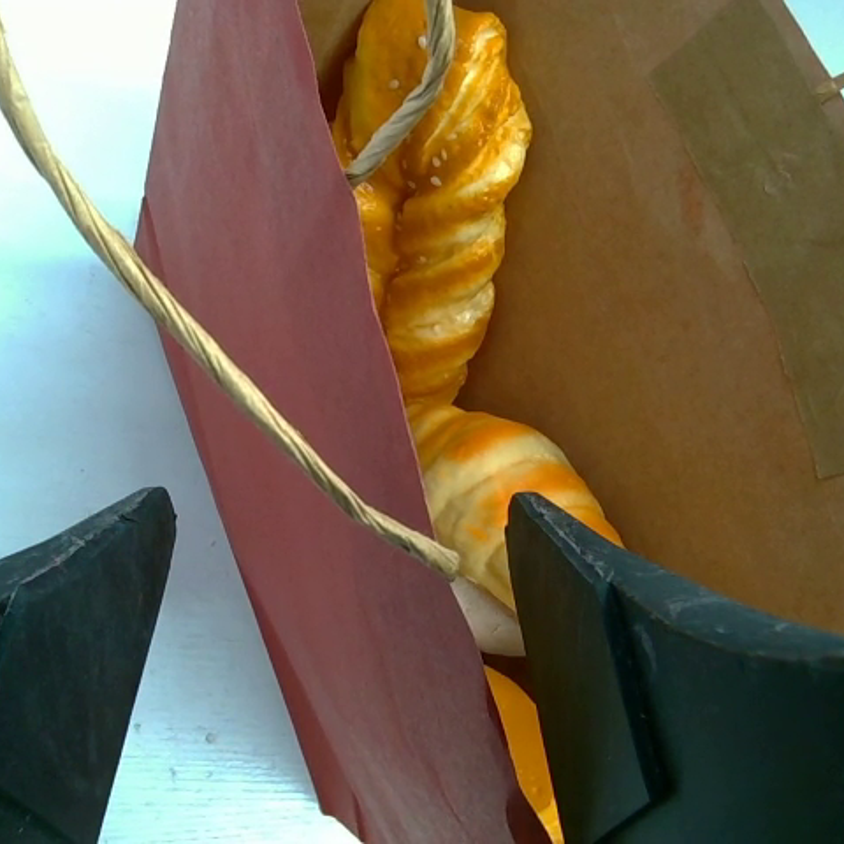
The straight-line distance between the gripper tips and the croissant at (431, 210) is 17.6 cm.
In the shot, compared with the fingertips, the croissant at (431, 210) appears higher.
